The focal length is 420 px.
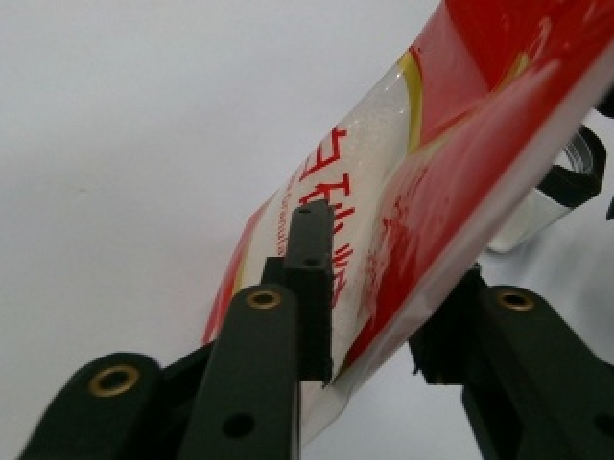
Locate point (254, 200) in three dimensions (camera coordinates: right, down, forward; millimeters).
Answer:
(-32, -18, 253)

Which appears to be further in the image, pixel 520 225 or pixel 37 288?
pixel 520 225

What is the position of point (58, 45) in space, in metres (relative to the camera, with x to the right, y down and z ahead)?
(-0.156, -0.116, 0.265)

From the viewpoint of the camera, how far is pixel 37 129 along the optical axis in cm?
23.0

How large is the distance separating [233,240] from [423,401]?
13.8 centimetres

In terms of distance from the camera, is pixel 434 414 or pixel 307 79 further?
pixel 307 79

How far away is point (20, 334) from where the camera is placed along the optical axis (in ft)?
0.589

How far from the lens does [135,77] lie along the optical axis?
272mm

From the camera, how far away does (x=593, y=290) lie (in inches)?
12.51

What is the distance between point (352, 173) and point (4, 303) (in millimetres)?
164

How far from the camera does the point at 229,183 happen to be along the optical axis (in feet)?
0.834

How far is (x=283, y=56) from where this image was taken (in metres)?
0.333

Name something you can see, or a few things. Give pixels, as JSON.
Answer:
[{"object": "pouch", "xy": [449, 163]}]

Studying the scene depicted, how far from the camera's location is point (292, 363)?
0.197ft

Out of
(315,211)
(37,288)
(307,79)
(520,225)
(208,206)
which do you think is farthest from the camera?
(307,79)

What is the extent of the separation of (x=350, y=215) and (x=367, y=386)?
0.138 m

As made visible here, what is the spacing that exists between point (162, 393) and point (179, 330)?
14.7 centimetres

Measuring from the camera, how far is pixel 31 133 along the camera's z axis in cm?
22.9
